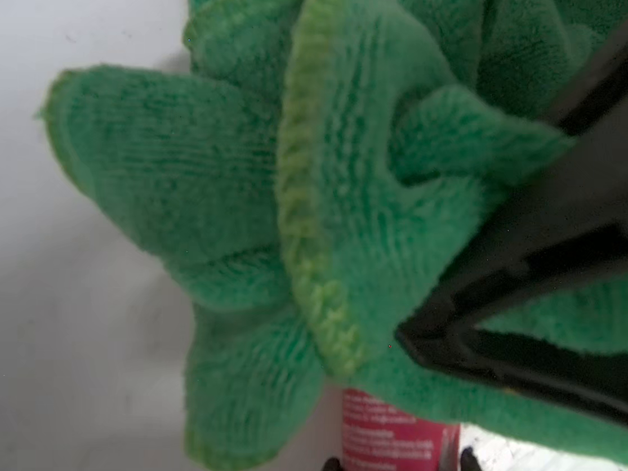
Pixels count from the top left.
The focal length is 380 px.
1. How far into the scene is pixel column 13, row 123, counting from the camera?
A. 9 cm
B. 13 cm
B
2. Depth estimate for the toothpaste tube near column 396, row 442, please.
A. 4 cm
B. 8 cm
B
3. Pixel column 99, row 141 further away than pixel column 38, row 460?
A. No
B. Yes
A
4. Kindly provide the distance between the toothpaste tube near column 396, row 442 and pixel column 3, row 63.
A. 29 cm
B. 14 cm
B
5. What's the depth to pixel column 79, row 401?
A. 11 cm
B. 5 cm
A
